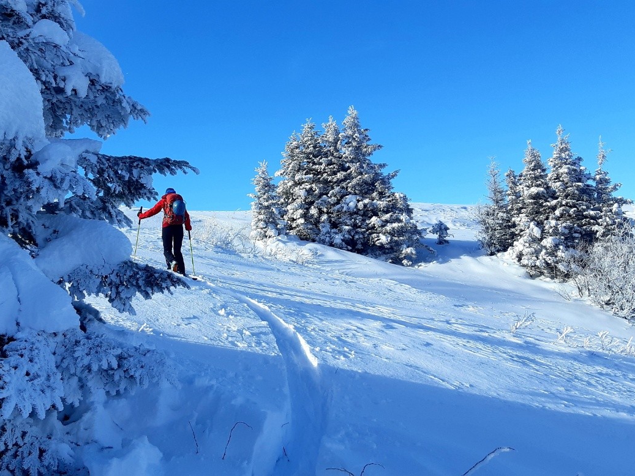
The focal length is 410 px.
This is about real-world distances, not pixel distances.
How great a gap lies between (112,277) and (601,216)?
3087 centimetres

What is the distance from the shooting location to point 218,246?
60.0 feet

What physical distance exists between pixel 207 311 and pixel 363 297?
5.30 meters

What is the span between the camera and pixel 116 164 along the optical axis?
3226 millimetres

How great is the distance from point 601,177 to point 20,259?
117ft

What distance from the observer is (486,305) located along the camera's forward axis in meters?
12.7

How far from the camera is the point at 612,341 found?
1062cm

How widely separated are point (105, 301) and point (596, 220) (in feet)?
96.8

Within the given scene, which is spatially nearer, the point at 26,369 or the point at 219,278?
the point at 26,369

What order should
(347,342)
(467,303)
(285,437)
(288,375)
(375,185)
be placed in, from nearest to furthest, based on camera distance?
1. (285,437)
2. (288,375)
3. (347,342)
4. (467,303)
5. (375,185)

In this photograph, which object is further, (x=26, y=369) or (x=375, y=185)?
(x=375, y=185)

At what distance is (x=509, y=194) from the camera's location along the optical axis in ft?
111

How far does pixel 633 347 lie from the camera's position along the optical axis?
988 cm

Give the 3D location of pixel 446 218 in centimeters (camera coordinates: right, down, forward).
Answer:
(1622, -260, 5676)

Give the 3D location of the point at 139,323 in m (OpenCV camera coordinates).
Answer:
(-2.45, 1.17, 5.27)

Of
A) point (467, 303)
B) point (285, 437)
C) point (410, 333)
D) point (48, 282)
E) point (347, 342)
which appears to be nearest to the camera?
point (48, 282)

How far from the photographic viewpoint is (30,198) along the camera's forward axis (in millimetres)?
2714

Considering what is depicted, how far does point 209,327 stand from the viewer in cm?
566

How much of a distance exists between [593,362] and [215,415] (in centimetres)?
706

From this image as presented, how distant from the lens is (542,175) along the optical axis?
2990 cm

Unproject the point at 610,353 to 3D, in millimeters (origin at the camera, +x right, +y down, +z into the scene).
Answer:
(5476, 2211, 8844)

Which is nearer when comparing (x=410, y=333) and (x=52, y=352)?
(x=52, y=352)

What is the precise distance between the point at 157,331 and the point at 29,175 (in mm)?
3053
